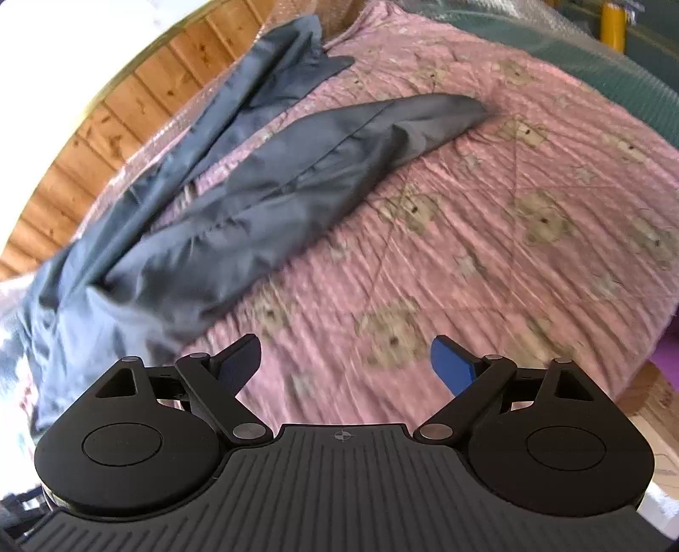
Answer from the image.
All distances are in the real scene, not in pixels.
Question: Judging from the image, how far is pixel x=273, y=300 from pixel x=213, y=36?
Answer: Close to 58.5 cm.

Question: Judging from the image, how far is pixel x=371, y=468 from pixel x=313, y=221?
Answer: Close to 26.9 cm.

Question: Judging from the image, how far is pixel x=558, y=122 from pixel x=398, y=236?
Answer: Close to 24.3 cm.

Question: Under 53 cm from the camera, pixel x=313, y=221? Yes or no?
Answer: yes

Question: Tell me the distance between the camera and pixel x=558, y=122.
Answer: It's about 26.9 cm away.

Question: i need the depth for pixel x=398, y=236
Answer: Estimated at 27.4 cm.

Question: Check: pixel x=273, y=300 nearer than 40 cm to camera? Yes or no?
Answer: yes

